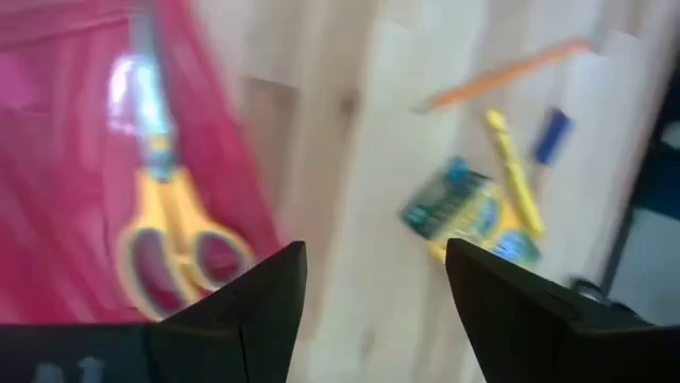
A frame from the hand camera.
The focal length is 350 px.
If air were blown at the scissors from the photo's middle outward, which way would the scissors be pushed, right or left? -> left
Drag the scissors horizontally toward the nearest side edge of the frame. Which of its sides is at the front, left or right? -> left
